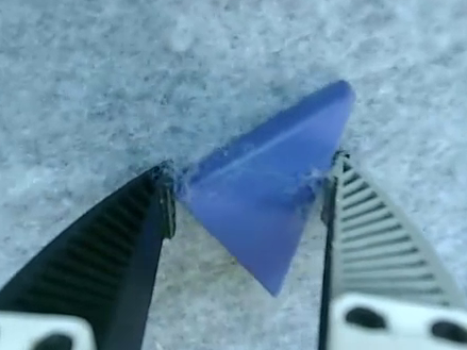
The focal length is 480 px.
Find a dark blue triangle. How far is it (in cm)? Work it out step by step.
Position in the image: (249, 193)
Endpoints: (216, 150), (314, 190)
Apparent span = √((314 − 216)² + (190 − 150)²) = 106 px
Actual span ≈ 2.5 cm
Distance = focal length × actual span / apparent span = 480 × 2.5 / 106 = 11.3 cm
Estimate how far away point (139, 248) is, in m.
0.099
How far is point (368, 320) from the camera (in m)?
0.076
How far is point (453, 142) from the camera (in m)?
0.117
